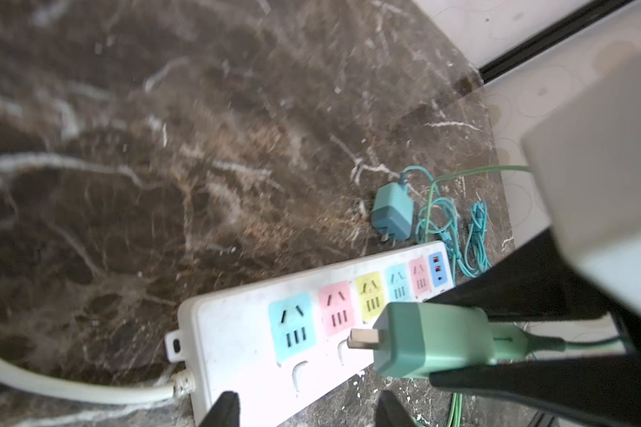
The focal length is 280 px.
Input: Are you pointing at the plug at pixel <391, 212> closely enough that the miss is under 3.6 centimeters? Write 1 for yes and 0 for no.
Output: 0
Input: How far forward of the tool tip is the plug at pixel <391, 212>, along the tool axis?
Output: 20.6 centimeters
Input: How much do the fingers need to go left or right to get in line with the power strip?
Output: left by 2.8 centimeters
